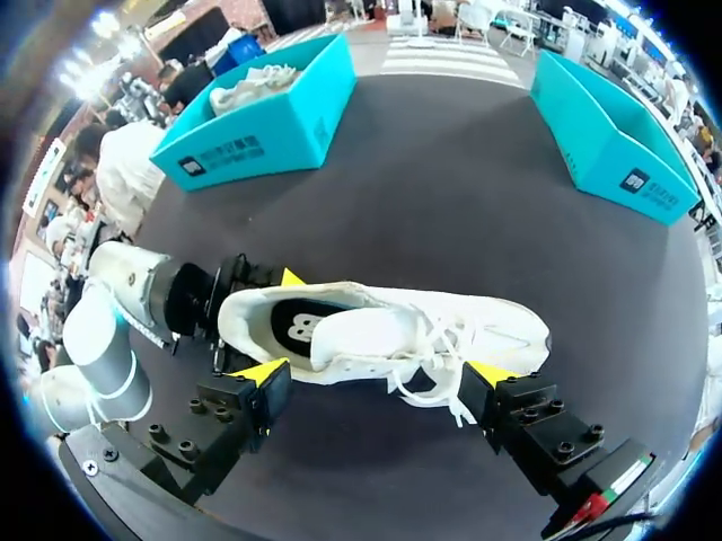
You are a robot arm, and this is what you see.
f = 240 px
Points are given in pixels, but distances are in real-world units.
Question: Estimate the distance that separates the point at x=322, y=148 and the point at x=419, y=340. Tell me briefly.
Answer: Straight line: 31.0 centimeters.

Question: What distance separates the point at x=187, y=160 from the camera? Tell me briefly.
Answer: Roughly 29.0 centimeters from the viewpoint.

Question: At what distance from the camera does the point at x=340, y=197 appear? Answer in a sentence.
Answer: It's 30.7 centimeters away.

